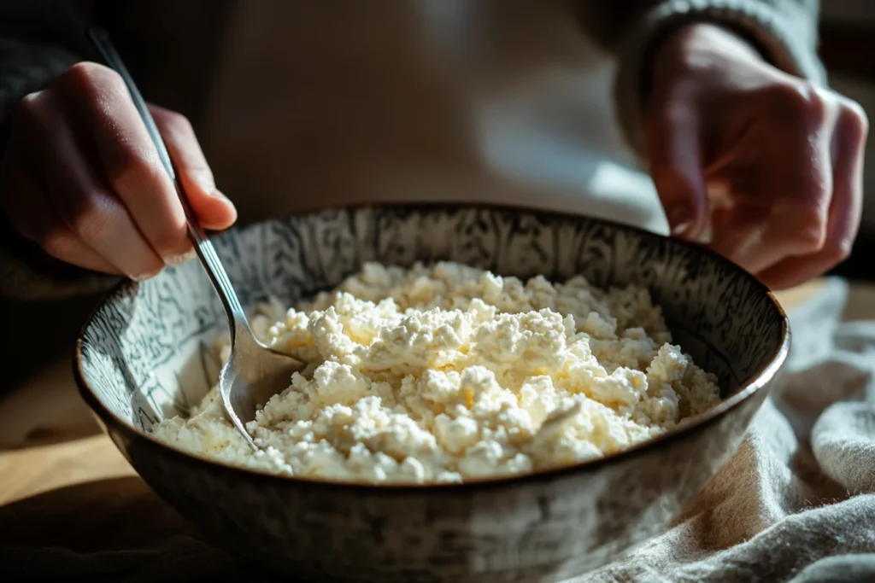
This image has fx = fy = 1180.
**Question:** For this image, is the camera closer to the bowl rim seen at (472, 484) or not, when compared with the spoon handle?
**Answer:** yes

**Question:** Distance of the spot at (387, 163) from the lens in metres? A rough figure will do. Number only.
**Answer:** 0.59

**Question:** Tell me which of the spot at (80, 218) and the spot at (446, 153) sits nearer to the lens.
**Answer:** spot at (80, 218)

**Question:** how far away is the spot at (664, 372) from the camera in this shot
Measure in metres. A rough figure will do. Number only.
**Answer:** 0.38

**Question:** How far apart are the bowl rim seen at (472, 484) and the spoon handle seen at (180, 191) in real space, point to point in metres? A rough figure will do. Number only.
**Answer:** 0.17

